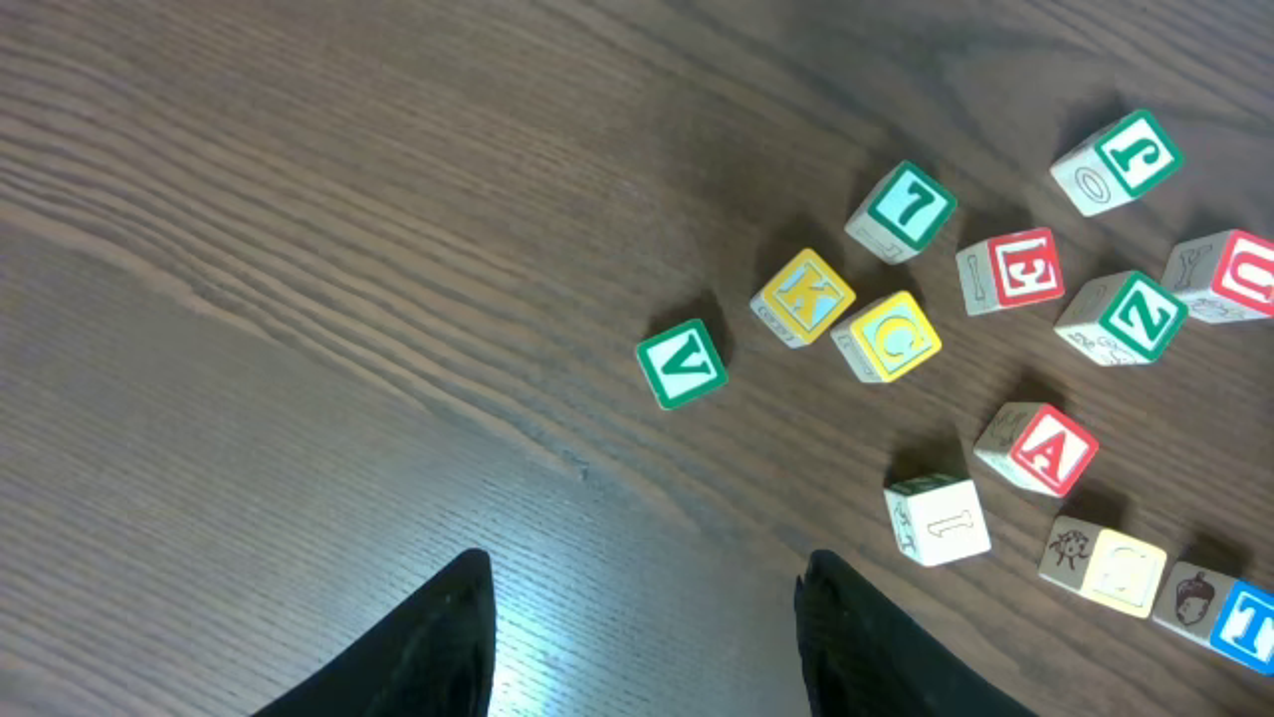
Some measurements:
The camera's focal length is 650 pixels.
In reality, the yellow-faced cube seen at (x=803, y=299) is 3.4 cm wide.
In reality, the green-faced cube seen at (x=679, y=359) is 3.0 cm wide.
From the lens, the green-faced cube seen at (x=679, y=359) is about 26.9 cm away.
